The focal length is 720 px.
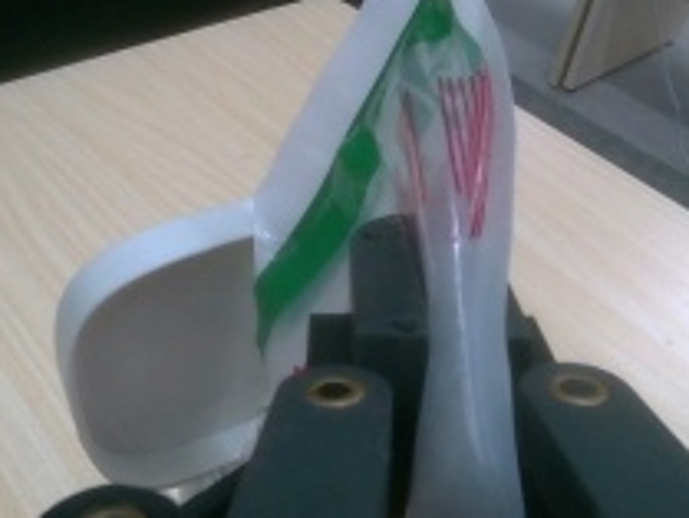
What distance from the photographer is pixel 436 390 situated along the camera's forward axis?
0.079m

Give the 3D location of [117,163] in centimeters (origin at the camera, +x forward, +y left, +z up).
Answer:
(43.2, 13.8, 5.8)

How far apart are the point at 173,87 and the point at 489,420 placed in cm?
46.2

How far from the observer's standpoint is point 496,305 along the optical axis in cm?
8.2

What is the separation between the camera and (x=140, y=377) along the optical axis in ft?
0.517

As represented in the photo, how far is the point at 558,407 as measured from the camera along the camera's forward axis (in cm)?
7.1

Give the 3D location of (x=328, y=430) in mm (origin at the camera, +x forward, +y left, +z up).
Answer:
(68, 2, -16)

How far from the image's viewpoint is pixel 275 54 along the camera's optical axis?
0.539 m

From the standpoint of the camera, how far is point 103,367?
149 mm

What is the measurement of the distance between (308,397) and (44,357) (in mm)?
292

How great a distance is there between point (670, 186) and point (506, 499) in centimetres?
163.8

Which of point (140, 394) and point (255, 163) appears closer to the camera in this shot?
point (140, 394)

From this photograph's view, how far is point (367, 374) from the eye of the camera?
76 mm

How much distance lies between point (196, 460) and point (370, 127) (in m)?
0.109

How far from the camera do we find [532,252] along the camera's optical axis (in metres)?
0.417

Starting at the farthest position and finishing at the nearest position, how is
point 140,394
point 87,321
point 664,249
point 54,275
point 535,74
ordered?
point 535,74, point 664,249, point 54,275, point 140,394, point 87,321

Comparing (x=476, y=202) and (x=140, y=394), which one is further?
(x=140, y=394)

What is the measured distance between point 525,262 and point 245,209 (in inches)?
11.73

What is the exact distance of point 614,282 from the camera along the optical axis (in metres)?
0.408

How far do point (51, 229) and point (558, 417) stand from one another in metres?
0.368

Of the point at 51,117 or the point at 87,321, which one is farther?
the point at 51,117

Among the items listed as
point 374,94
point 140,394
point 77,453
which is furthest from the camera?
point 77,453

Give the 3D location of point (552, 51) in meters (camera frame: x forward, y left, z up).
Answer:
(1.872, -0.550, 0.551)
